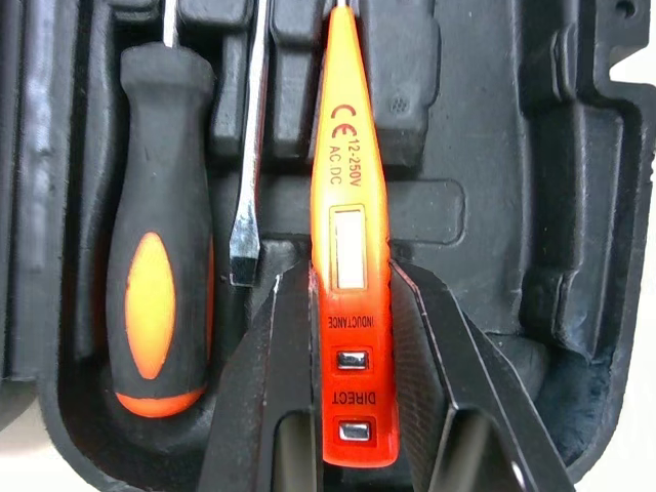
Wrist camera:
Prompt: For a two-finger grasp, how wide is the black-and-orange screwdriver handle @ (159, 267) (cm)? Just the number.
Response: 2.3

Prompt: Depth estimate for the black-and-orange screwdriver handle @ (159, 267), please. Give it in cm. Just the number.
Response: 9.5

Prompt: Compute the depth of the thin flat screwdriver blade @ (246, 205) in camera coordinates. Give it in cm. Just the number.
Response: 10.0

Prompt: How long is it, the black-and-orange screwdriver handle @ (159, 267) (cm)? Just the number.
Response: 9.0

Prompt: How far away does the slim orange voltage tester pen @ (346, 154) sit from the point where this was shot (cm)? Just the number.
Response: 9.5

